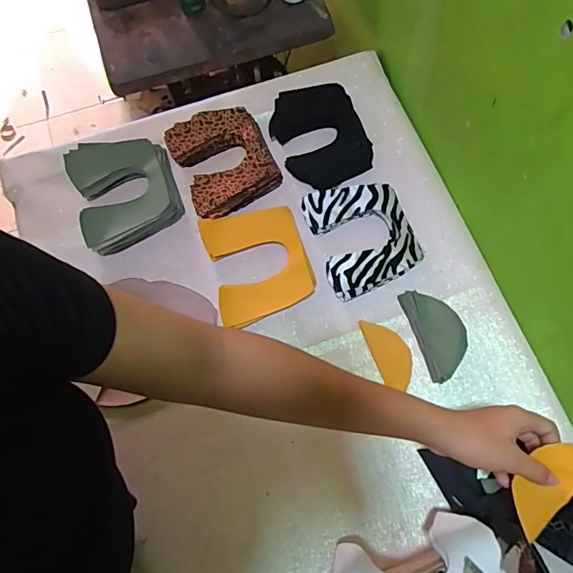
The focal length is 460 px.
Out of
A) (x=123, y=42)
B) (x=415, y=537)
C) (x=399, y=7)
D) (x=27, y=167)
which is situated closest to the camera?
(x=415, y=537)

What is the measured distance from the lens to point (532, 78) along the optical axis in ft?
1.46

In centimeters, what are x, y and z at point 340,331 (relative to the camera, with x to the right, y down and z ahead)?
(7.0, 5.8, 60.4)

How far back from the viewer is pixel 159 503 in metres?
0.54

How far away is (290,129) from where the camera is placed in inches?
27.74

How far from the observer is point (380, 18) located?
2.350ft

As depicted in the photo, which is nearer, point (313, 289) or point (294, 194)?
point (313, 289)

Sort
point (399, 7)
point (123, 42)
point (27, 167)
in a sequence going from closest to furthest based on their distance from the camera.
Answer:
1. point (399, 7)
2. point (27, 167)
3. point (123, 42)

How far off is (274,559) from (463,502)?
0.22 metres

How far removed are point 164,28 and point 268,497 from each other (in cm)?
76.4

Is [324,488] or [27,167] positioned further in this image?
[27,167]

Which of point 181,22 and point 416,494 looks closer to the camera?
point 416,494

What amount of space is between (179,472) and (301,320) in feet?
0.78

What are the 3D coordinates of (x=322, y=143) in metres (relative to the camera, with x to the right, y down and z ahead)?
(0.053, -0.210, 0.678)

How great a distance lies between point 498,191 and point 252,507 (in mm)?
473

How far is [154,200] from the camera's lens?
631 mm

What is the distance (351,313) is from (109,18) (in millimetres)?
679

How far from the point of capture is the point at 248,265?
651mm

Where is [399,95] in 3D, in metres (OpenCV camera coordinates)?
(0.180, -0.304, 0.734)

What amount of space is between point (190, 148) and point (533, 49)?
1.474 ft

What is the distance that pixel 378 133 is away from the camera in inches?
27.57

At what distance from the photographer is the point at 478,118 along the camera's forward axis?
549mm

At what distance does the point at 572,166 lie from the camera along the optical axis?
42.1 centimetres
